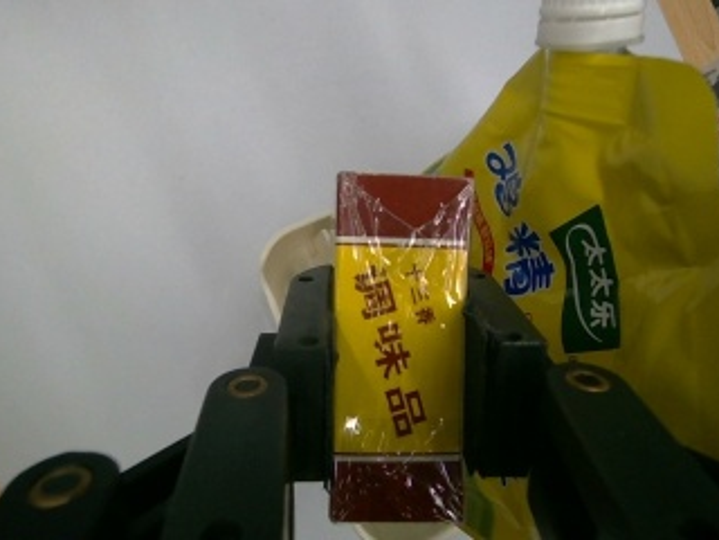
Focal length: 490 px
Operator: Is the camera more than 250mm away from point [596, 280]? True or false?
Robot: false
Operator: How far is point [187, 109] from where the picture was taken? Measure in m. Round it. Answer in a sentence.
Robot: From the viewpoint of this photo, point [187, 109] is 0.28m away.
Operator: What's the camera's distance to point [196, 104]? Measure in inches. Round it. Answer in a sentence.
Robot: From the viewpoint of this photo, point [196, 104] is 11in away.
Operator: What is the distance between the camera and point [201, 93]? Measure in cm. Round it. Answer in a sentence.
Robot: From the lens, point [201, 93] is about 28cm away.
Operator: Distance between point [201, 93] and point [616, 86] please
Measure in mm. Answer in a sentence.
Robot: distance from point [201, 93] to point [616, 86] is roughly 240mm
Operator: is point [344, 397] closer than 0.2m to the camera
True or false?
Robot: true
